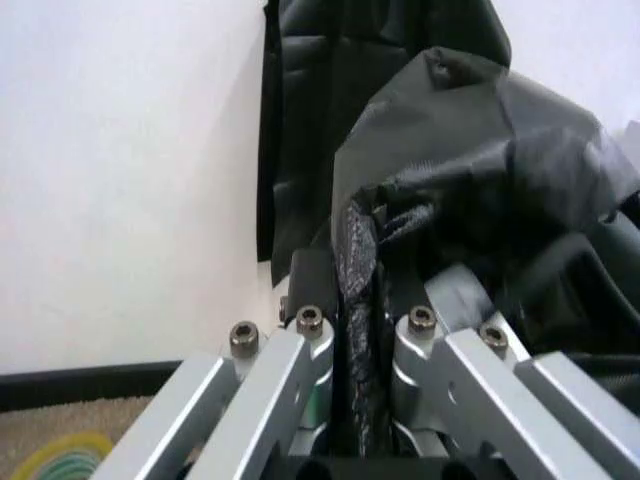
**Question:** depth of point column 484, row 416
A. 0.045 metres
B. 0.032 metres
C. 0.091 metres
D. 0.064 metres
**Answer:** D.

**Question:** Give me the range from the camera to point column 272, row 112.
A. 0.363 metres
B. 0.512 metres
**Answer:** A.

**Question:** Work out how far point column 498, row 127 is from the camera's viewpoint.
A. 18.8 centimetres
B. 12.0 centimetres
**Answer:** B.

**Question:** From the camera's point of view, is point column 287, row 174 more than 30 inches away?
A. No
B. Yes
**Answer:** A.

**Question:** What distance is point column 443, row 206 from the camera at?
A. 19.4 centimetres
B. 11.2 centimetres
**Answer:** B.

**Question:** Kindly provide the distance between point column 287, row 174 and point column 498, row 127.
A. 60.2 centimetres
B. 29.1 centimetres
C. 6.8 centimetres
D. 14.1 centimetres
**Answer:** B.

